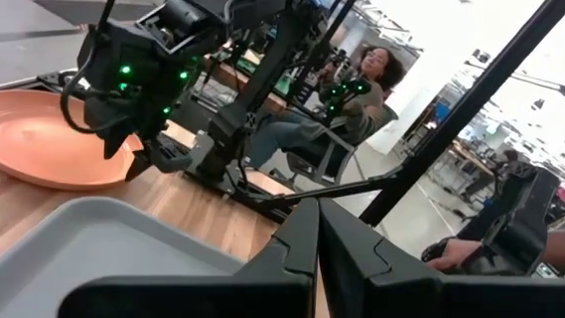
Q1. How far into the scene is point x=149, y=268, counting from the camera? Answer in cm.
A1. 45.8cm.

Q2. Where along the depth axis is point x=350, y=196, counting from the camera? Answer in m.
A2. 0.751m.

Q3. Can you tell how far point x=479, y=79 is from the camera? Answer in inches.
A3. 23.6in.

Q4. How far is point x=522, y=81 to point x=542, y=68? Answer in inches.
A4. 11.7in.

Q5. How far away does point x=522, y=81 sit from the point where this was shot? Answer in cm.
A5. 438.4cm.

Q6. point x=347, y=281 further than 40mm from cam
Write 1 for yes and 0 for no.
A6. 1

